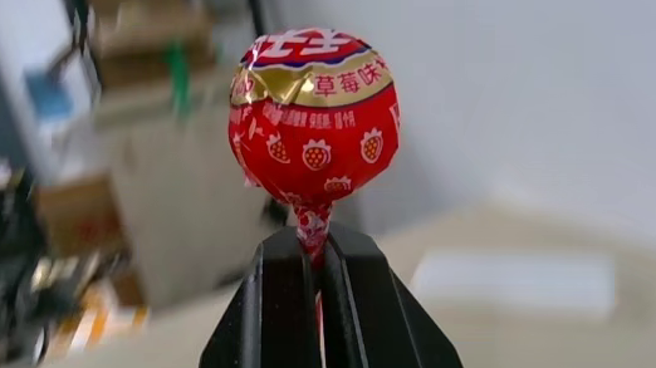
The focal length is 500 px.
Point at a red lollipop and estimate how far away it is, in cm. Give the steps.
Pixel: (314, 135)
Endpoints: (256, 185), (368, 45)
Size in the image = √((368 − 256)² + (185 − 45)²) = 179 px
True size ≈ 3.0 cm
Distance from the camera = focal length × true size ÷ size in the image = 500 × 3.0 ÷ 179 = 8.4 cm
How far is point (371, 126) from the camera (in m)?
0.079
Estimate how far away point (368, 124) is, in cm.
7.9
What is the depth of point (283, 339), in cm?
6.5
